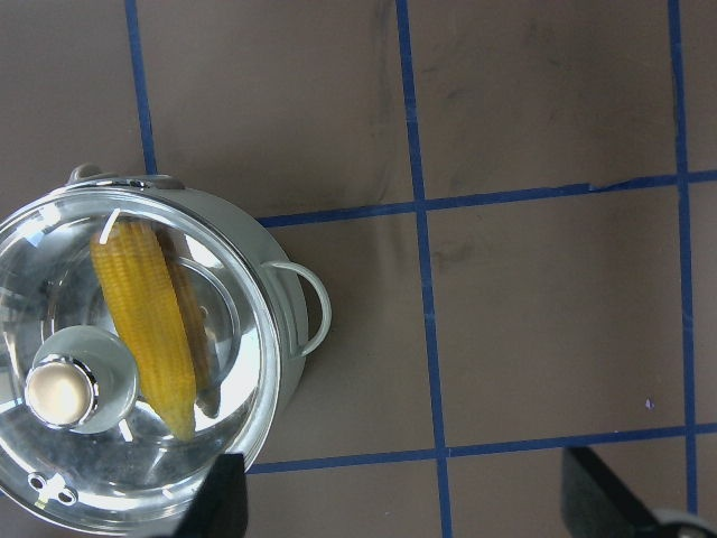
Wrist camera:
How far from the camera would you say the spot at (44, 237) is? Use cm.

36.9 cm.

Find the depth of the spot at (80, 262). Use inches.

15.9 in.

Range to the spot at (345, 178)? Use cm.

47.2 cm.

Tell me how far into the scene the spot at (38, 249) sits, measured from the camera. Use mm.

375 mm.

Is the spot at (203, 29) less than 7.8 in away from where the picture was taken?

No.

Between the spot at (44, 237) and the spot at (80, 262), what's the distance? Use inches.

1.6 in.

